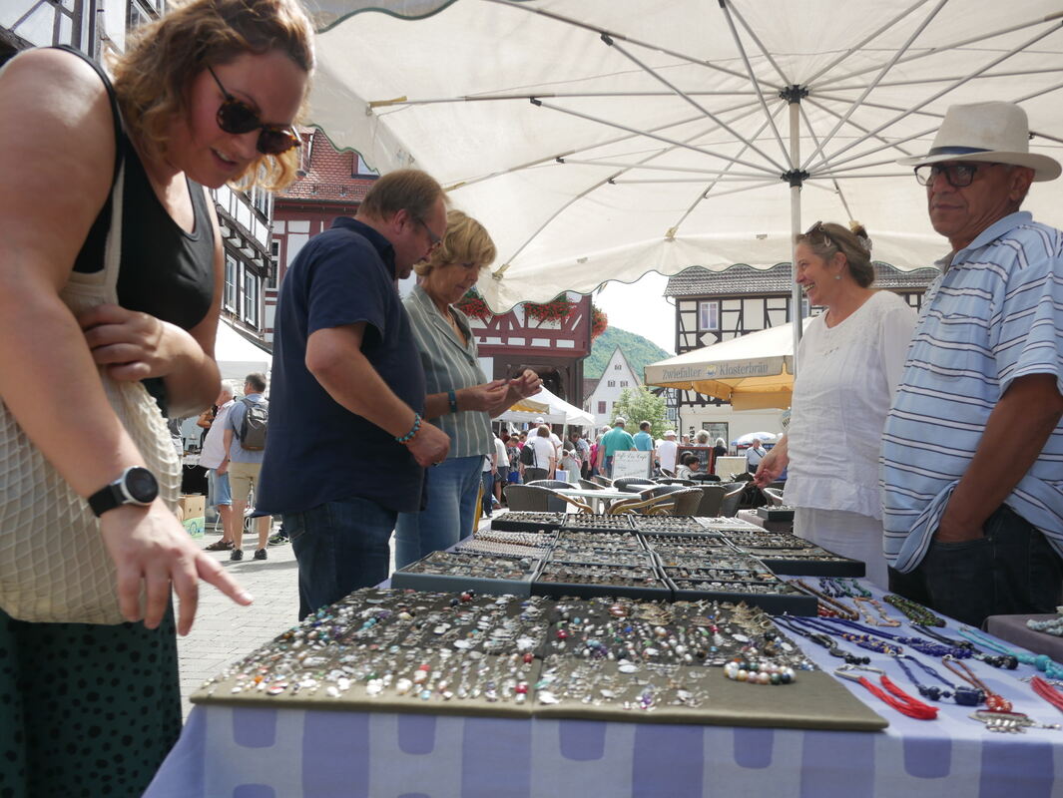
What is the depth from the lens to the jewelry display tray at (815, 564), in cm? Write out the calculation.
Opposite edges: (759, 560), (863, 563)
True size across the line of sight ≈ 26.5 cm
Apparent size = sqrt((863 - 759)^2 + (563 - 560)^2) = 104 px
Focal length ≈ 860 px
Depth = focal length * true size / apparent size = 860 * 26.5 / 104 = 219.1 cm
